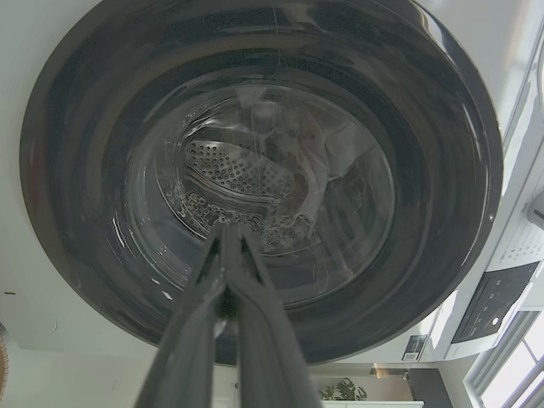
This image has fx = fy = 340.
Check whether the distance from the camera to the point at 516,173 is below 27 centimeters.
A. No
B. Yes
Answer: A.
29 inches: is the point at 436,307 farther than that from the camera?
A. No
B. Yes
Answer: A.
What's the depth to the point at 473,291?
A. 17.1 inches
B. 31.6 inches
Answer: A.
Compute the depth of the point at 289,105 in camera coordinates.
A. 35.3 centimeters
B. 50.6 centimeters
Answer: A.
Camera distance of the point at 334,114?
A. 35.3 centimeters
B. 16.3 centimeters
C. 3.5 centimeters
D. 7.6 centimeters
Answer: A.
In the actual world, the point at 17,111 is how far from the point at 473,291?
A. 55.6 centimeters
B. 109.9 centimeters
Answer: A.
